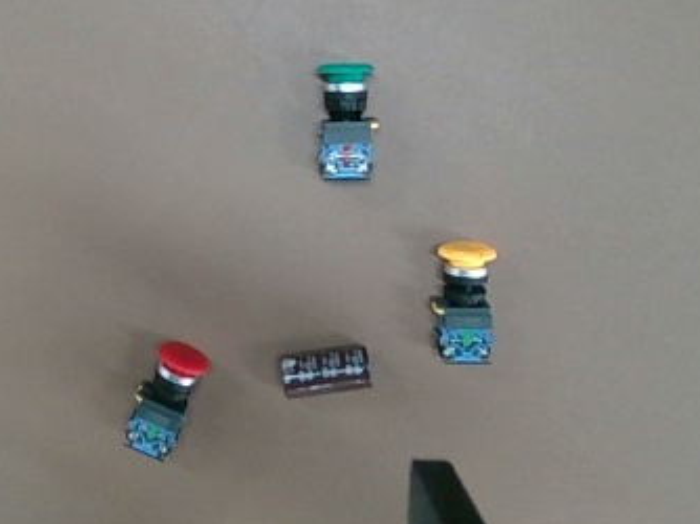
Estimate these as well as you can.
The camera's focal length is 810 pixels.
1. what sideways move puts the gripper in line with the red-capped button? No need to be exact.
left 24mm
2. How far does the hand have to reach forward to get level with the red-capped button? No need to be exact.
approximately 397mm
